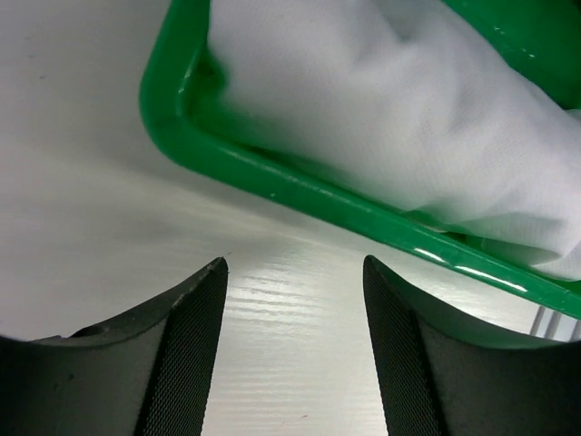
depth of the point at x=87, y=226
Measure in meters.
~0.147m
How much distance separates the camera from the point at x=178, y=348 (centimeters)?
~8.9cm
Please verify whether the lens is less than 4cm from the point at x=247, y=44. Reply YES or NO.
NO
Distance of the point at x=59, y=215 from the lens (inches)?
~5.6in
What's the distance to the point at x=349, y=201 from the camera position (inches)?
~4.6in
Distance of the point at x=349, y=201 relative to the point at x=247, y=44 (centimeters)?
~5.6cm
